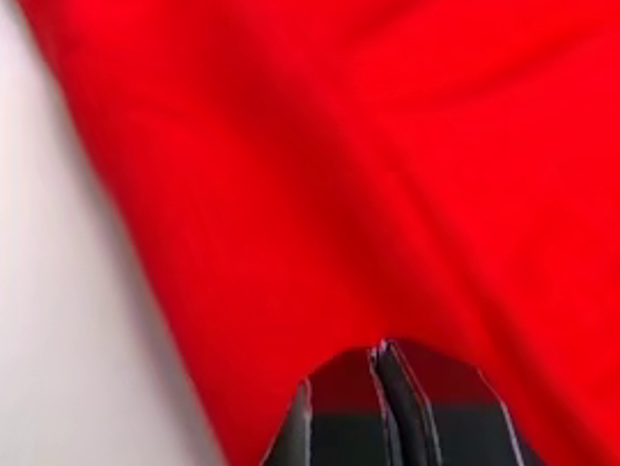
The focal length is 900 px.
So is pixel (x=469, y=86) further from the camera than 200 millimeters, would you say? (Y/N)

N.

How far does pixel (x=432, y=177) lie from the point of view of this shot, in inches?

Roughly 5.2 inches.

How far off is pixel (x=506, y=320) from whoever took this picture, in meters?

Roughly 0.112 meters.

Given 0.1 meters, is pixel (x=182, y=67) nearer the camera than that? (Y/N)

N.

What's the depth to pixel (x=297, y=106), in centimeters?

Roughly 13.9 centimeters.

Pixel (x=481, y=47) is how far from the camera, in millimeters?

Roughly 154 millimeters.

